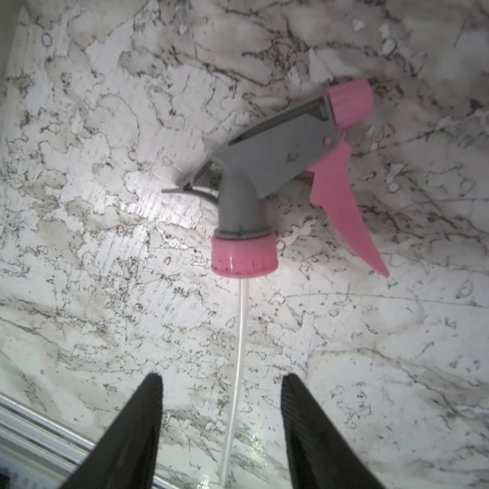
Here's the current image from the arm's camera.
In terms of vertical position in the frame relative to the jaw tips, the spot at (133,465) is further down.
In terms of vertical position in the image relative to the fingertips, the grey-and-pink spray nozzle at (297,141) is further up.
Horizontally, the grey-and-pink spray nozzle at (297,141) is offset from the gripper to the right.
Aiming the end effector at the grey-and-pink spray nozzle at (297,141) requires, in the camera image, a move up.
